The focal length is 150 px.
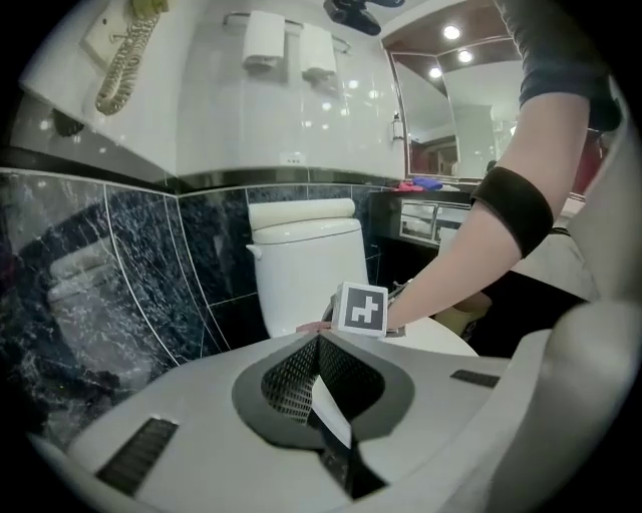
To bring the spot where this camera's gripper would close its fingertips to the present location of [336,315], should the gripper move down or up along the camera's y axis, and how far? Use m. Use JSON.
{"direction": "down", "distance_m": 0.029}

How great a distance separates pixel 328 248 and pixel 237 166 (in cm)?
40.2

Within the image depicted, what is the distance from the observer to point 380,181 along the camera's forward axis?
2.457 feet

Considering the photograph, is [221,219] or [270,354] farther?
[221,219]

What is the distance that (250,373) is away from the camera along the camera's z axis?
0.055m

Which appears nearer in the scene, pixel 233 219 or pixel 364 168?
pixel 233 219

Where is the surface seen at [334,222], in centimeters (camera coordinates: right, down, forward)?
(4.7, -9.5, 44.6)

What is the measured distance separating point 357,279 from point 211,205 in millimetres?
554

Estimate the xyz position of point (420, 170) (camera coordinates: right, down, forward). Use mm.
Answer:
(668, -551, 809)

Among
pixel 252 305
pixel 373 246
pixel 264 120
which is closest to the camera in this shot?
pixel 264 120

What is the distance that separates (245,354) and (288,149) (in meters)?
0.609

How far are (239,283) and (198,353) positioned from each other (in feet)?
0.951

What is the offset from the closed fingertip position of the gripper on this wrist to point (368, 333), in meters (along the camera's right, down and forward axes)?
(0.054, 0.044, 0.061)

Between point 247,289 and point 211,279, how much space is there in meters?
0.140

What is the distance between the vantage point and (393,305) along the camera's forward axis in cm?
21.2

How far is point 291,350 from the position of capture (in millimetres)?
79

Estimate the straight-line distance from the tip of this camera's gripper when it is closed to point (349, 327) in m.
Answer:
0.079

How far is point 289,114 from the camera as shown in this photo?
1.445 feet

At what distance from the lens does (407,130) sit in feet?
2.428

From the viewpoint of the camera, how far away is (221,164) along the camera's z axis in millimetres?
395

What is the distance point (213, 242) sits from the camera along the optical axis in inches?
17.70

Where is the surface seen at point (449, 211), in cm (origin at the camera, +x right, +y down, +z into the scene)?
(46.9, -15.3, 43.3)

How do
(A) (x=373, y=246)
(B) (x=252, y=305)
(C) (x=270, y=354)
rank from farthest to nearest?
(A) (x=373, y=246) → (B) (x=252, y=305) → (C) (x=270, y=354)

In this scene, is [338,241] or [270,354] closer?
[270,354]

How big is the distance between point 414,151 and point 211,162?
1123 millimetres

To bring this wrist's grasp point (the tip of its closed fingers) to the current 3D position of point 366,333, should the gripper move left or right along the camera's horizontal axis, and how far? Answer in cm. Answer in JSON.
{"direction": "right", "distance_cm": 5.1}

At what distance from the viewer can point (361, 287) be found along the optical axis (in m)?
0.197
